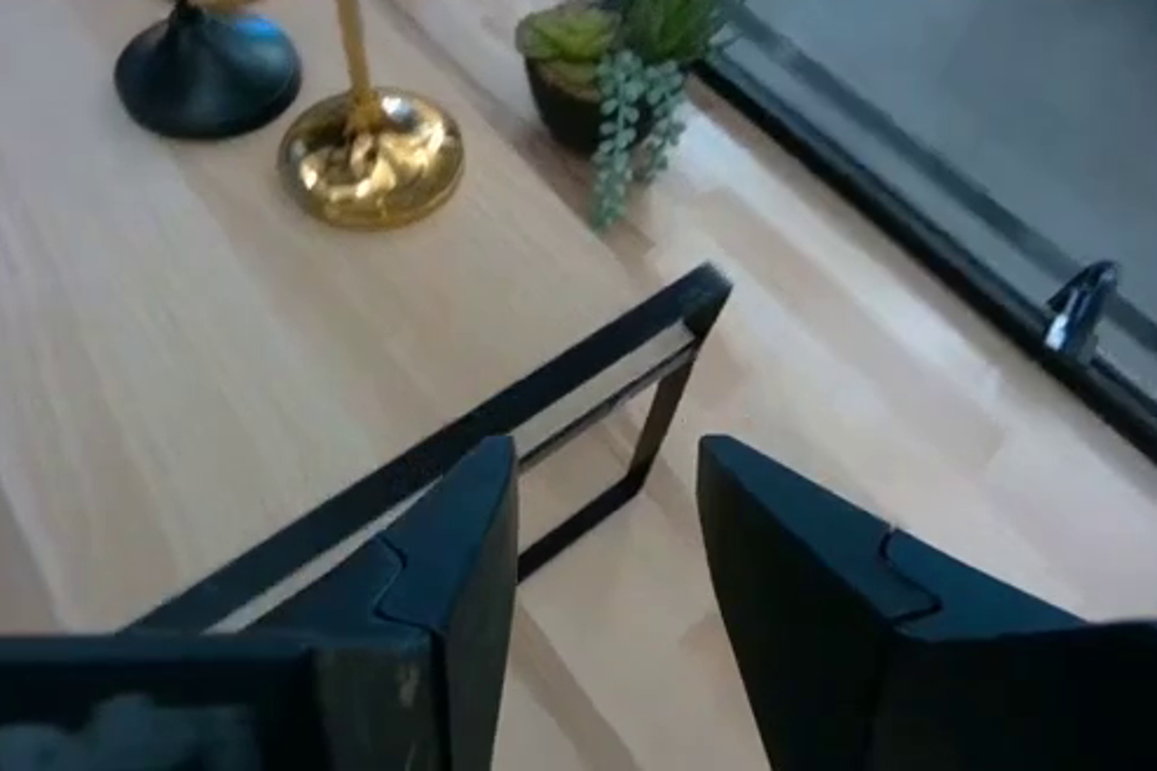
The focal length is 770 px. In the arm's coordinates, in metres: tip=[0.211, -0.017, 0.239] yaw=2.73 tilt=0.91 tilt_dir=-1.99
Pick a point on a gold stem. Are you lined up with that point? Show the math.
Gold stem: at (364, 113)
Spot straight below the gripper: (566, 698)
Offset right in the image ≈ -0.075 m
Offset up in the image ≈ 0.165 m
Image right, in the arm's axes = (cos(yaw), sin(yaw)) = (cos(2.73), sin(2.73)) = (-0.916, 0.400)
Image up, in the arm's axes = (-sin(yaw), cos(yaw)) = (-0.400, -0.916)
Move = offset right * image right + offset up * image up = -0.075 * (-0.916, 0.400) + 0.165 * (-0.400, -0.916) = (0.003, -0.181) m
Target = tip + move = (0.211, -0.017) + (0.003, -0.181) = (0.214, -0.198) m
Distance to move = sqrt(0.003^2 + (-0.181)^2) = 0.181 m
Lined up (within 0.02 m)? 0.181 >= 0.02, so no
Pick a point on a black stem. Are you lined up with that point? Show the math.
Black stem: at (183, 8)
Spot straight below the gripper: (566, 698)
Offset right in the image ≈ -0.146 m
Offset up in the image ≈ 0.210 m
Image right, in the arm's axes = (cos(yaw), sin(yaw)) = (cos(2.73), sin(2.73)) = (-0.916, 0.400)
Image up, in the arm's axes = (-sin(yaw), cos(yaw)) = (-0.400, -0.916)
Move = offset right * image right + offset up * image up = -0.146 * (-0.916, 0.400) + 0.210 * (-0.400, -0.916) = (0.050, -0.251) m
Target = tip + move = (0.211, -0.017) + (0.050, -0.251) = (0.261, -0.268) m
Distance to move = sqrt(0.050^2 + (-0.251)^2) = 0.256 m
Lined up (within 0.02 m)? 0.256 >= 0.02, so no
